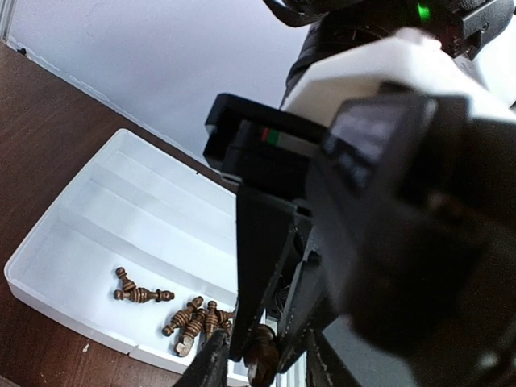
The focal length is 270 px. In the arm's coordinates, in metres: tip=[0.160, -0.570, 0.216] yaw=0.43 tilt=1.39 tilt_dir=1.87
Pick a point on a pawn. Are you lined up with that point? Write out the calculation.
Pawn: pixel (127, 285)
Where the gripper would land, going straight down: (244, 354)
Error right in the picture ≈ -0.048 m
Error up in the picture ≈ 0.100 m
Picture right, in the arm's axes = (cos(yaw), sin(yaw)) = (cos(0.43), sin(0.43)) = (0.909, 0.417)
Picture up, in the arm's axes = (-sin(yaw), cos(yaw)) = (-0.417, 0.909)
Move = error right * picture right + error up * picture up = -0.048 * (0.909, 0.417) + 0.100 * (-0.417, 0.909) = (-0.085, 0.071) m
New position = tip + move = (0.160, -0.570) + (-0.085, 0.071) = (0.075, -0.499) m
Distance to move = sqrt((-0.085)^2 + 0.071^2) = 0.111 m
Lined up (within 0.02 m)? 0.111 >= 0.02, so no
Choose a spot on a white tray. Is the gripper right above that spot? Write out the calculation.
White tray: pixel (137, 211)
Where the gripper would land, going straight down: (244, 354)
Error right in the picture ≈ -0.074 m
Error up in the picture ≈ 0.209 m
Picture right, in the arm's axes = (cos(yaw), sin(yaw)) = (cos(0.43), sin(0.43)) = (0.909, 0.417)
Picture up, in the arm's axes = (-sin(yaw), cos(yaw)) = (-0.417, 0.909)
Move = error right * picture right + error up * picture up = -0.074 * (0.909, 0.417) + 0.209 * (-0.417, 0.909) = (-0.154, 0.159) m
New position = tip + move = (0.160, -0.570) + (-0.154, 0.159) = (0.006, -0.411) m
Distance to move = sqrt((-0.154)^2 + 0.159^2) = 0.221 m
Lined up (within 0.02 m)? 0.221 >= 0.02, so no
